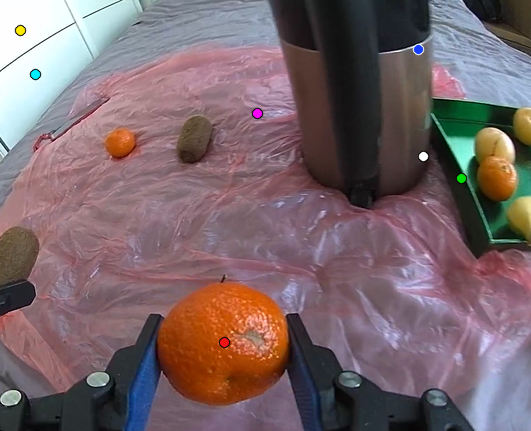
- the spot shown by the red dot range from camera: 8.7 cm.
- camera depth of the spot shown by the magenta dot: 36.7 cm.
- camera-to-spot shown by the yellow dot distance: 75.6 cm.
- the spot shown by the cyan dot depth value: 88.4 cm.
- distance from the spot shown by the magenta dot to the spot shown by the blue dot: 22.4 cm.
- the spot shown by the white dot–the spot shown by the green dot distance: 4.5 cm.
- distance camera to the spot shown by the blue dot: 17.8 cm.
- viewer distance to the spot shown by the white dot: 26.6 cm.
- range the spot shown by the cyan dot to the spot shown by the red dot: 135.8 cm.
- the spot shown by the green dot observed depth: 23.8 cm.
